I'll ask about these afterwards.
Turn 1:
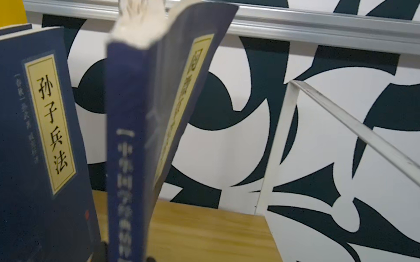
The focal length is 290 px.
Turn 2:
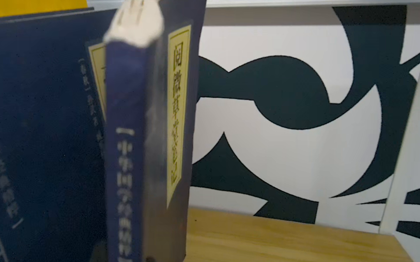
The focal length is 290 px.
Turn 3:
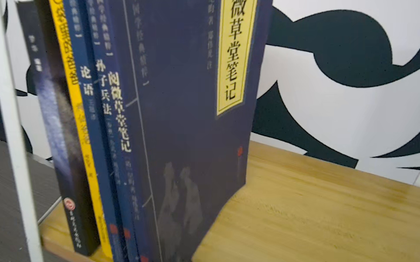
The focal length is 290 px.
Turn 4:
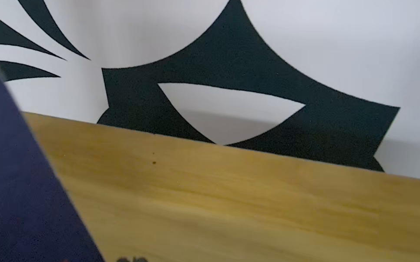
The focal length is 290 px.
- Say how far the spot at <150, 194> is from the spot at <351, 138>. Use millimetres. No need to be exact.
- Roughly 190 mm.
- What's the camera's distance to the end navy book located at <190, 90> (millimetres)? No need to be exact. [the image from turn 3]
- It's 170 mm away.
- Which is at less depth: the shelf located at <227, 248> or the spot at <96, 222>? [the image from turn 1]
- The spot at <96, 222> is closer.
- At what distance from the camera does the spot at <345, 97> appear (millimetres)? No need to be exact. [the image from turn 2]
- 357 mm or so.
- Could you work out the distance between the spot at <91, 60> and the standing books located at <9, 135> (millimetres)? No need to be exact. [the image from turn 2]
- I get 59 mm.
